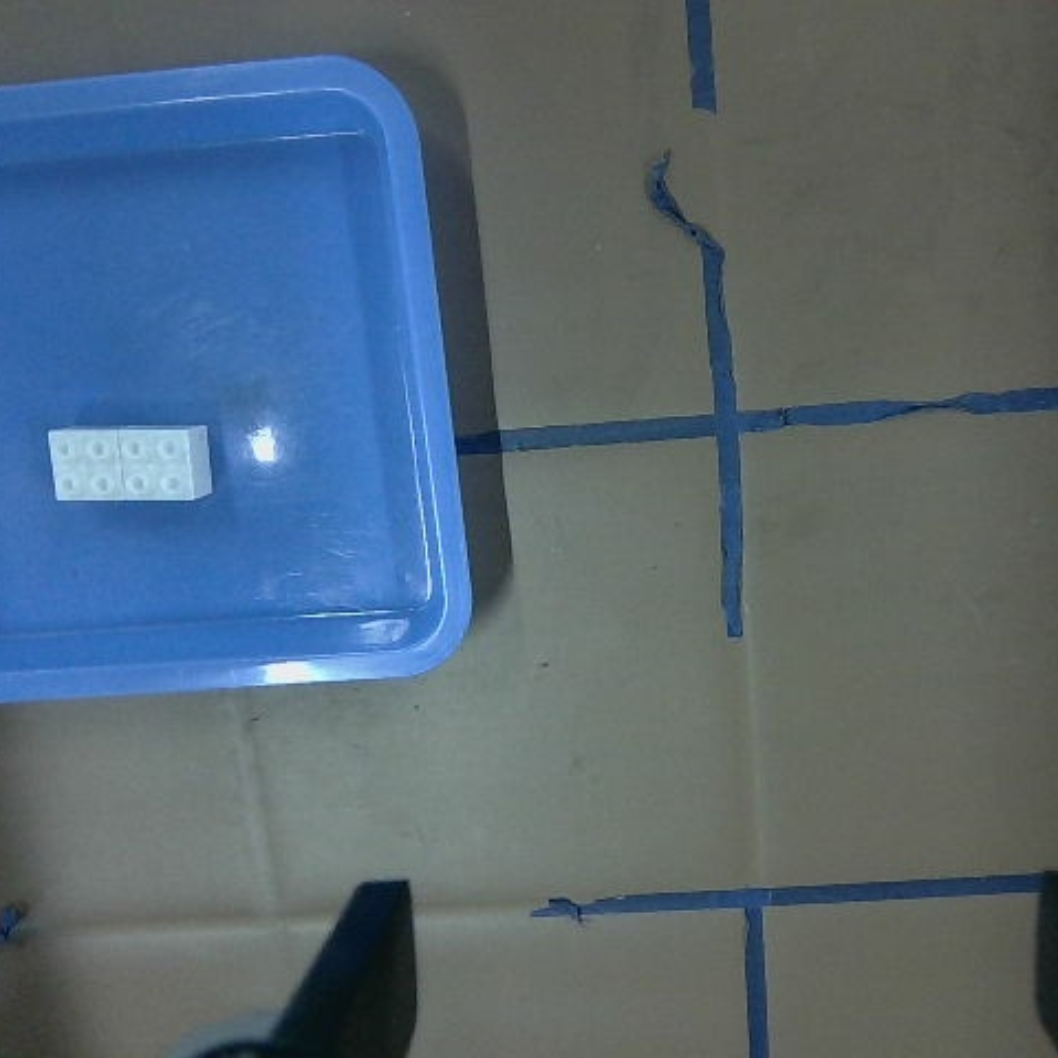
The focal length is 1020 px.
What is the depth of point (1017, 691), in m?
0.485
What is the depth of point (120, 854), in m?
0.522
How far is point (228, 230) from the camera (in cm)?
45.2
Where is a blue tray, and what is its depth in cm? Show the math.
Pixel: (181, 247)
Endpoints: (165, 74), (205, 685)
Apparent size = sqrt((205 - 165)^2 + (685 - 74)^2) = 612 px
Actual size ≈ 26.2 cm
Distance from the camera = focal length * actual size / apparent size = 1020 * 26.2 / 612 = 43.7 cm
